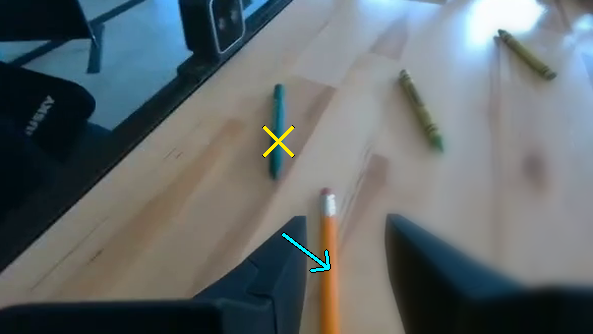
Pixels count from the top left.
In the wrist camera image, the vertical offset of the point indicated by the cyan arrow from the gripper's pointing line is 45 mm down.
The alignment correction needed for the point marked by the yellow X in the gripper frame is 33 mm to the left and 0 mm up.
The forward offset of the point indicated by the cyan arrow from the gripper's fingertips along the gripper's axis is 39 mm.
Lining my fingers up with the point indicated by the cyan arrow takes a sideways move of 3 mm to the left.
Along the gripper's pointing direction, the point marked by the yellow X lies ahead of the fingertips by 110 mm.
